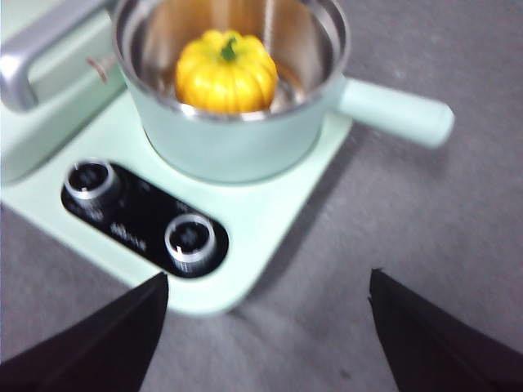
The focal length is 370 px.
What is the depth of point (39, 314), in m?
0.287
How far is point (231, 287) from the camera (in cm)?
25.2
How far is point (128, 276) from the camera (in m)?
0.251
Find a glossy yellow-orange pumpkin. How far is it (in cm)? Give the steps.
Position in the image: (226, 73)
Edge pixels: (175, 71), (277, 71)
Span in pixels = 277 - 175 = 102 px
Physical span ≈ 7.9 cm
Distance from the camera = focal length · physical span / span in pixels = 370 · 7.9 / 102 = 28.7 cm
